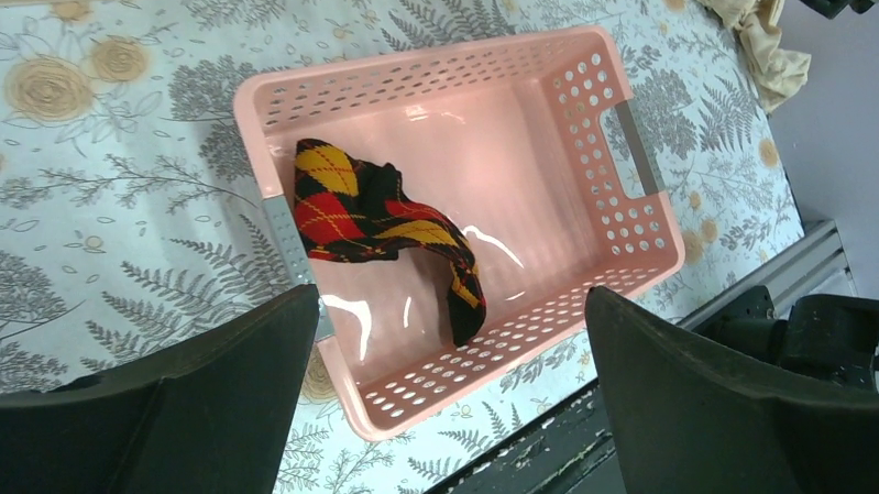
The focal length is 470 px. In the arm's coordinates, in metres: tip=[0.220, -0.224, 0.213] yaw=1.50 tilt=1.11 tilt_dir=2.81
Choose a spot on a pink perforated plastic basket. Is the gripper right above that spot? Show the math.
Pink perforated plastic basket: pixel (475, 111)
Going straight down, the gripper lands at: (321, 308)
Offset right in the picture ≈ 0.121 m
Offset up in the picture ≈ 0.170 m
Picture right, in the arm's axes = (cos(yaw), sin(yaw)) = (cos(1.50), sin(1.50)) = (0.071, 0.997)
Picture up, in the arm's axes = (-sin(yaw), cos(yaw)) = (-0.997, 0.071)
Move = offset right × picture right + offset up × picture up = 0.121 × (0.071, 0.997) + 0.170 × (-0.997, 0.071) = (-0.161, 0.133) m
Target = tip + move = (0.220, -0.224) + (-0.161, 0.133) = (0.059, -0.091) m
Distance to move = √((-0.161)² + 0.133²) = 0.209 m
Lined up (within 0.02 m)? 0.209 ≥ 0.02, so no
